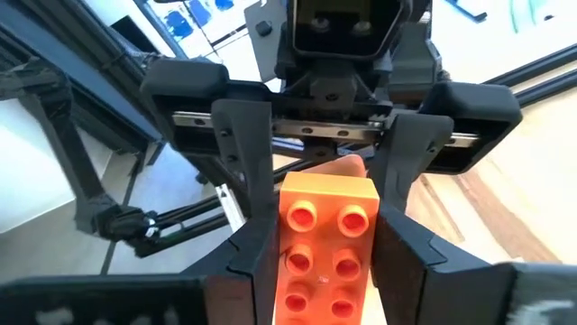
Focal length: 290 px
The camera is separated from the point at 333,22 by 12.1 cm.
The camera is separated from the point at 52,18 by 29.2 cm.
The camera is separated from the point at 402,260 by 7.1 cm.
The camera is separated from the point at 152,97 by 13.6 cm.
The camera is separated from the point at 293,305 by 10.1 cm.
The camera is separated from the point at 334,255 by 9.7 cm.
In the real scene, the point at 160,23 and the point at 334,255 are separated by 349.6 cm, point to point.
